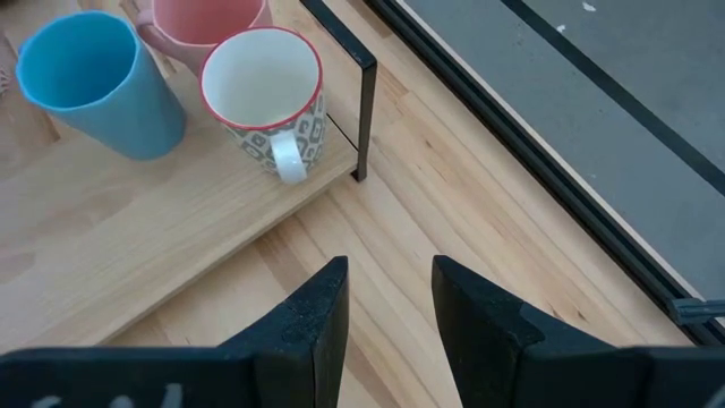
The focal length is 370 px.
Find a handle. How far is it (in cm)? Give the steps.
Pixel: (283, 142)
Opposite edges: (280, 133), (295, 183)
Apparent span = √((295 − 280)² + (183 − 133)²) = 52 px
Real span ≈ 3.6 cm
Distance = focal length × real span ÷ apparent span = 370 × 3.6 ÷ 52 = 25.6 cm
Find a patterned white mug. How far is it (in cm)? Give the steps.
Pixel: (261, 78)
Opposite edges: (232, 136), (320, 63)
Apparent span = √((320 − 232)² + (136 − 63)²) = 114 px
Real span ≈ 7.9 cm
Distance = focal length × real span ÷ apparent span = 370 × 7.9 ÷ 114 = 25.6 cm
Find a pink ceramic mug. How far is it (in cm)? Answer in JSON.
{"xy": [185, 26], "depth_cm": 30.6}
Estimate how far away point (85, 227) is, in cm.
33.1
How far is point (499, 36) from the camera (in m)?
1.529
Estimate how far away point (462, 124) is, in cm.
41.3
